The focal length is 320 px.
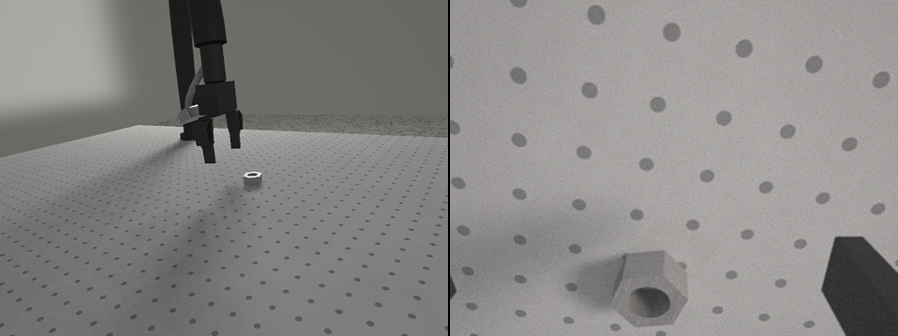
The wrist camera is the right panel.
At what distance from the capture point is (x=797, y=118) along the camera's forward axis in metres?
0.127

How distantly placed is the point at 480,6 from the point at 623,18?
0.049 meters

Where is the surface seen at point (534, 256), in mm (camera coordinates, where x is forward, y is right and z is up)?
(160, -69, -44)

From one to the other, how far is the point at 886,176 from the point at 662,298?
117 mm

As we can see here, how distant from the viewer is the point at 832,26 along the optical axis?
112 mm

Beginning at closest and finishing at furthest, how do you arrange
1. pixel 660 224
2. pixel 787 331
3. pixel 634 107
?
pixel 634 107, pixel 660 224, pixel 787 331

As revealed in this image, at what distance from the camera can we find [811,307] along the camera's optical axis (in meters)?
0.175

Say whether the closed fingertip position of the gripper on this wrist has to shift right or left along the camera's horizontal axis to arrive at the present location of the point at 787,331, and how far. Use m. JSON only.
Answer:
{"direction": "right", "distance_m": 0.074}

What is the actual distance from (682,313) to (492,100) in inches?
5.51

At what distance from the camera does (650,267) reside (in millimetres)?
148

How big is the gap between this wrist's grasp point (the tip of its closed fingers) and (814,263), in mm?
108

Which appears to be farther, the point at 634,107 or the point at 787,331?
the point at 787,331

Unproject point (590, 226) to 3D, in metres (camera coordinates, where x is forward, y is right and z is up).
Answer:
(0.152, -0.039, -0.027)

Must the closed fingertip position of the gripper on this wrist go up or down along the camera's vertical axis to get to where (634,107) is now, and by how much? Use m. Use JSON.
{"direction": "up", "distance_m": 0.051}

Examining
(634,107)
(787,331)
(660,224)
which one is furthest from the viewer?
(787,331)

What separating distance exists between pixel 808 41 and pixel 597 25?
2.91 inches

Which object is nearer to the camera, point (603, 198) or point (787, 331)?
point (603, 198)

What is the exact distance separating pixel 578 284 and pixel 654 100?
0.347ft

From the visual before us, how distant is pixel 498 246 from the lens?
0.518ft

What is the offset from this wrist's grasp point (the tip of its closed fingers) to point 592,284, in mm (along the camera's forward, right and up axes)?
(78, -32, -33)

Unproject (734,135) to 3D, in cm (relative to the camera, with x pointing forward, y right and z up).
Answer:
(13.1, 2.4, 1.3)

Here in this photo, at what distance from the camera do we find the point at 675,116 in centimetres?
12.7

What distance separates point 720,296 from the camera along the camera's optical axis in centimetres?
17.2

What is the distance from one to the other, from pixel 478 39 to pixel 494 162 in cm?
4.9

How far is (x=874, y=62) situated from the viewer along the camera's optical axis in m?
0.117

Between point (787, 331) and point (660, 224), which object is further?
point (787, 331)

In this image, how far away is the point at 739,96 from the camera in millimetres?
123
